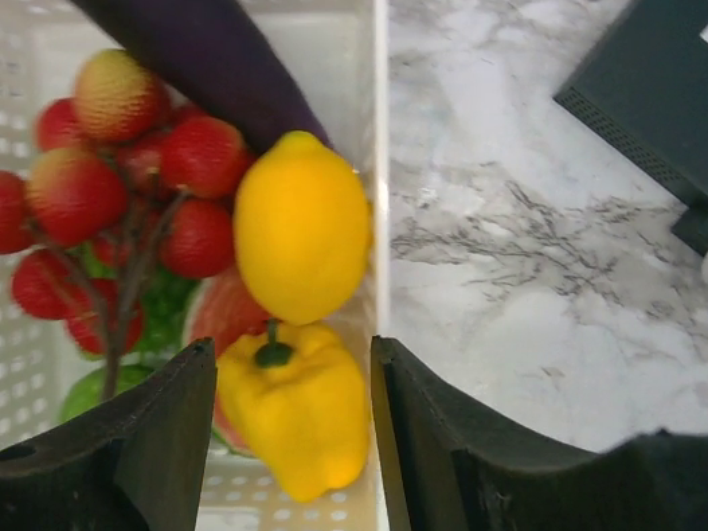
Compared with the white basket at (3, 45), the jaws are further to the right in the image.
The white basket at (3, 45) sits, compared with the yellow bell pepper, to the left in the photo.
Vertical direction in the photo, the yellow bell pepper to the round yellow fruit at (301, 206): up.
